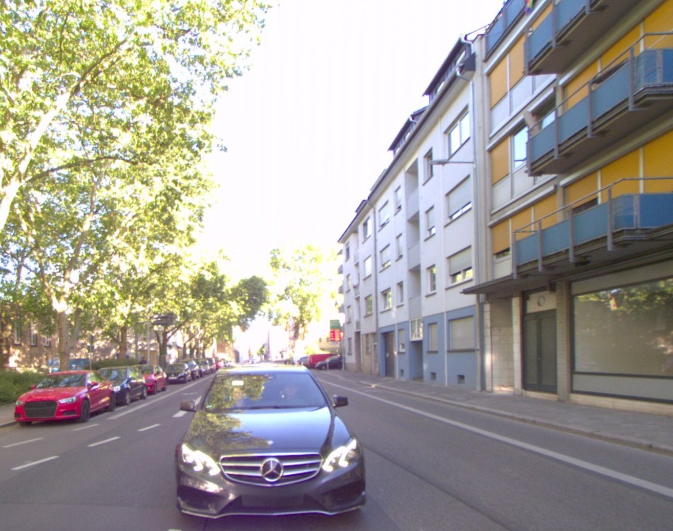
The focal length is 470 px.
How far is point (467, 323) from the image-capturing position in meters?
20.4

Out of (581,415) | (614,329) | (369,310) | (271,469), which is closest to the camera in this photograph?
(271,469)

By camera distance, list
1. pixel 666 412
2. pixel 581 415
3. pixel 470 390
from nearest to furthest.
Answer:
pixel 666 412
pixel 581 415
pixel 470 390

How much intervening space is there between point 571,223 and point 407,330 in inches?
631

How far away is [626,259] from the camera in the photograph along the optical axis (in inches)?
476

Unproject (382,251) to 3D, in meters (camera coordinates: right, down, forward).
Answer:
(2.69, -0.68, 33.50)

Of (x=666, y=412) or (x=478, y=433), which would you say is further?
(x=666, y=412)

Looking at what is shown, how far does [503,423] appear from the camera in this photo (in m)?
12.1

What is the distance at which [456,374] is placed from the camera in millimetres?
20732

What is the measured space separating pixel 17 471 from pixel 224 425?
3892 millimetres

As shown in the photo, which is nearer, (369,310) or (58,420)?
(58,420)

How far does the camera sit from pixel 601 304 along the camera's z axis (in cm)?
1445

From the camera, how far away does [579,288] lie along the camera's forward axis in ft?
46.5

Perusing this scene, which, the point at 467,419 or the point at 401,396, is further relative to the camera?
the point at 401,396

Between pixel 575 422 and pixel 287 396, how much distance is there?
7.96 m

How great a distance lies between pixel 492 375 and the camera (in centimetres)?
1789

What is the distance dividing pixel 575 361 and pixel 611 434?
4193mm

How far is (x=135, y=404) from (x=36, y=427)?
18.8ft

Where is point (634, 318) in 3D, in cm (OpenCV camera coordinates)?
(790, 167, 1453)

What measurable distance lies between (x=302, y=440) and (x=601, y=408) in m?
11.0

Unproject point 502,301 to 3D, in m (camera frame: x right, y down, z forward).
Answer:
(5.74, 1.50, 18.38)

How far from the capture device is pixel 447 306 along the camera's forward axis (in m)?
22.1

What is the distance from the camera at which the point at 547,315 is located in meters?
15.3
